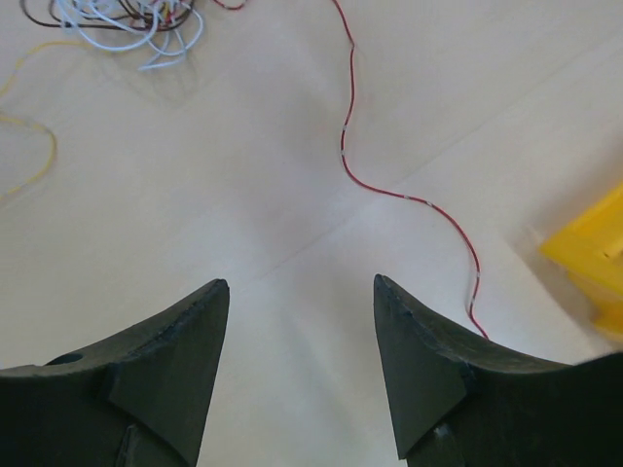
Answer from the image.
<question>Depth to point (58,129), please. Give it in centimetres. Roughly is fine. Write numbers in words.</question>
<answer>Twenty-seven centimetres</answer>
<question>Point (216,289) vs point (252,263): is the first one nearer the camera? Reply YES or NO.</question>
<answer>YES</answer>
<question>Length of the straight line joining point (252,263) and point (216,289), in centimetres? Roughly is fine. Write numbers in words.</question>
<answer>Eleven centimetres</answer>
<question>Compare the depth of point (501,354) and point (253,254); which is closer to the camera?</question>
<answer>Point (501,354)</answer>
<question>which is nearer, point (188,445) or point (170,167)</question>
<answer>Point (188,445)</answer>
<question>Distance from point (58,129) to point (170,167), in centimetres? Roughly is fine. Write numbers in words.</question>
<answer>Ten centimetres</answer>
